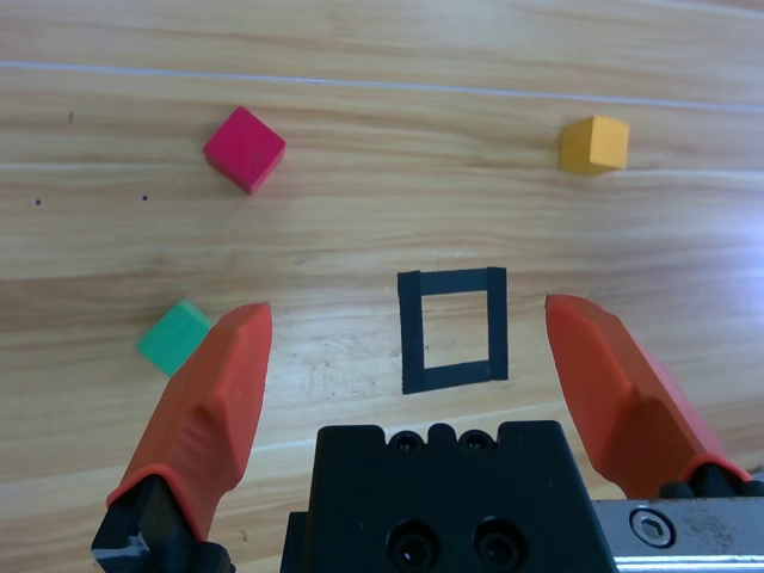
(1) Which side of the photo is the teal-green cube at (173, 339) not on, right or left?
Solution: Right
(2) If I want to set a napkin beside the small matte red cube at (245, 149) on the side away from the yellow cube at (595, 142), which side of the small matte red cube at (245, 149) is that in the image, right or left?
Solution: Left
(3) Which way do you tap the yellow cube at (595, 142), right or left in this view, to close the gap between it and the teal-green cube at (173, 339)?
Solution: Left
